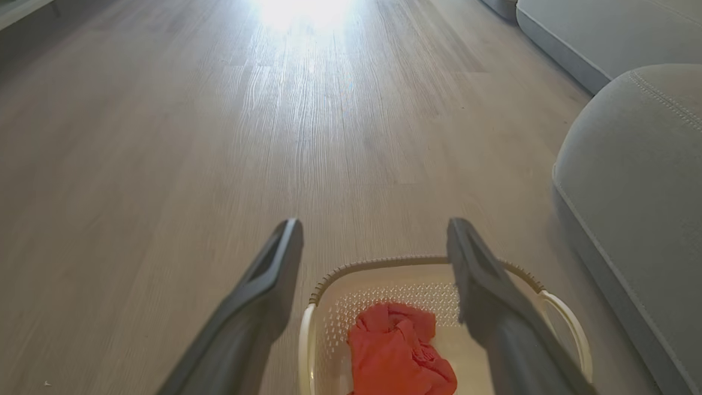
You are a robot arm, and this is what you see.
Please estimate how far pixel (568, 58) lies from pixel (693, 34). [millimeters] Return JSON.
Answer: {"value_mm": 419}
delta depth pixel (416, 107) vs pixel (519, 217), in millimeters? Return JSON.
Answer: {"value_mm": 294}
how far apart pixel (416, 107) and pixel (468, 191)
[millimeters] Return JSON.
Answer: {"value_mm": 350}
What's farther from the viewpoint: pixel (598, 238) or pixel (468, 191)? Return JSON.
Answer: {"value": "pixel (468, 191)"}
